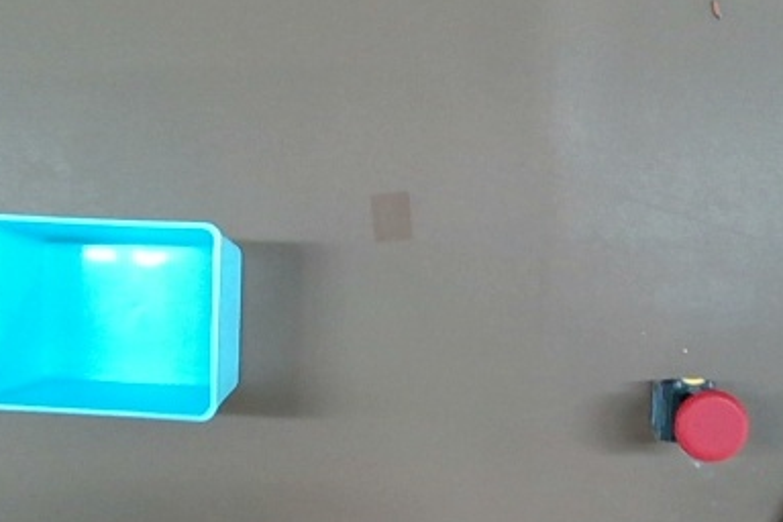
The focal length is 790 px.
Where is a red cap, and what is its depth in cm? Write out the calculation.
Pixel: (710, 427)
Endpoints: (675, 426), (747, 426)
Size in pixels = 747 - 675 = 72 px
Real size ≈ 3.7 cm
Depth = focal length * real size / size in pixels = 790 * 3.7 / 72 = 40.6 cm
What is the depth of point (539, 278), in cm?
48.9
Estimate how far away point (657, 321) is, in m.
0.488
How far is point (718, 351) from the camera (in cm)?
48.8
